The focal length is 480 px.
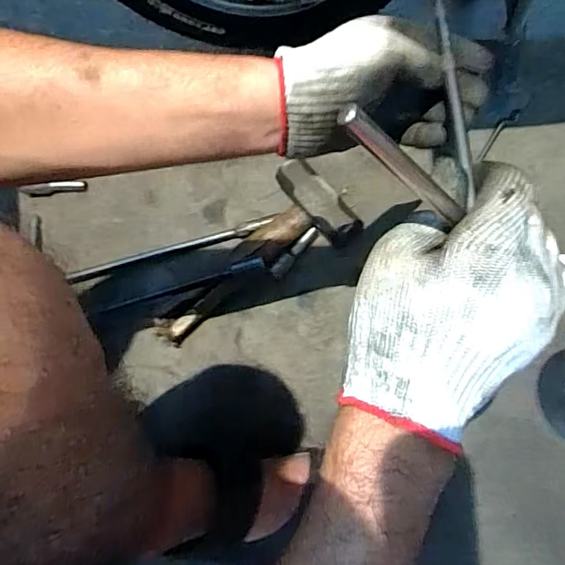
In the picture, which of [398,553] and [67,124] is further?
[67,124]

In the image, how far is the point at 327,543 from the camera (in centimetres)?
20.1

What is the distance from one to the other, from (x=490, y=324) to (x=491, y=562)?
1.360ft

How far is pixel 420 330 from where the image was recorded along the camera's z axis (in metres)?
0.20

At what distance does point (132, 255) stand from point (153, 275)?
1.44 inches

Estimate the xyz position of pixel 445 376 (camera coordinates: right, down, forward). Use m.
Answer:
(0.068, 0.037, 0.200)

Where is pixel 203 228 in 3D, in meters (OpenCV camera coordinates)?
(-0.095, -0.075, 0.648)

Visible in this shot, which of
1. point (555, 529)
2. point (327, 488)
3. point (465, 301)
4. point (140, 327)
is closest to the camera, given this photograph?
point (465, 301)

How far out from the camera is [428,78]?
271mm

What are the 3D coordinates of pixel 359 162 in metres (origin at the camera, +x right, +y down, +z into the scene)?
(0.105, -0.163, 0.629)

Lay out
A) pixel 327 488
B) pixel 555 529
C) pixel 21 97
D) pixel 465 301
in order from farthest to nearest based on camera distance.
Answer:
pixel 555 529 > pixel 21 97 > pixel 327 488 > pixel 465 301

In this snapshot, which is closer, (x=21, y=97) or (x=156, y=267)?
(x=21, y=97)

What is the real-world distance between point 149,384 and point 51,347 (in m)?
0.44

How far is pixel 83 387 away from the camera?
0.19m

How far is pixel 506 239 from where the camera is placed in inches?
7.25

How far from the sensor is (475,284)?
0.19 m

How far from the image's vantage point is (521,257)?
0.19 meters

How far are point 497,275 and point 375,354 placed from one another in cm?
6.0

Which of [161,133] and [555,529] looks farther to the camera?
[555,529]

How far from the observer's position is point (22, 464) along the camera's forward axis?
17.7 centimetres

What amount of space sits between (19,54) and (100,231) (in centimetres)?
43.7

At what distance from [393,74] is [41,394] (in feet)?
0.72

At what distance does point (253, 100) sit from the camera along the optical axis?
26.4cm
